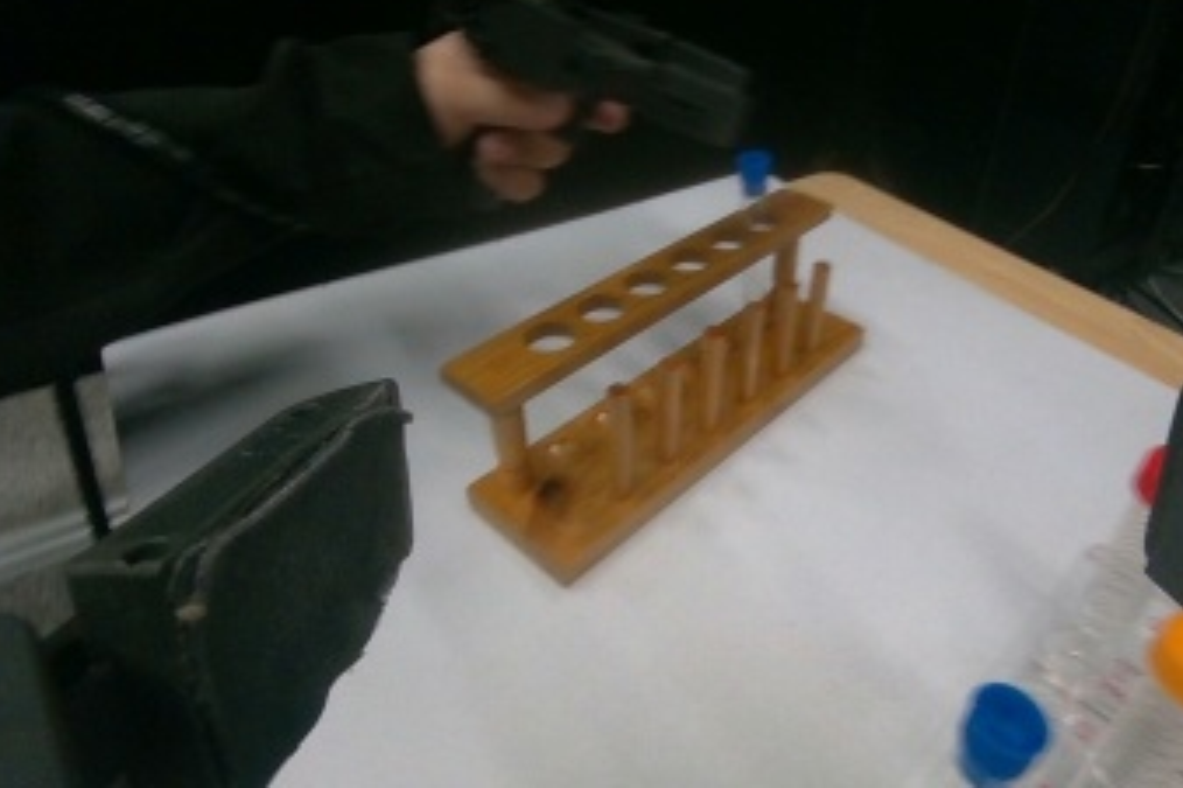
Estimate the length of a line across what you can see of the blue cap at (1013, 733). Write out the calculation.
Actual size ≈ 1.7 cm
Opposite edges: (964, 733), (1048, 733)
Size in the image = 1048 - 964 = 84 px
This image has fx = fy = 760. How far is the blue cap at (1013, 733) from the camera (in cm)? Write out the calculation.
Distance from the camera = focal length · actual size / size in the image = 760 · 1.7 / 84 = 15.4 cm
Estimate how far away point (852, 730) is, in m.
0.272
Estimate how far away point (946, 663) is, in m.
0.295
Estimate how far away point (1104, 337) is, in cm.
51.5
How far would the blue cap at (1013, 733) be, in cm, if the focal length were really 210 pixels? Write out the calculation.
Distance from the camera = focal length · actual size / size in the image = 210 · 1.7 / 84 = 4.2 cm
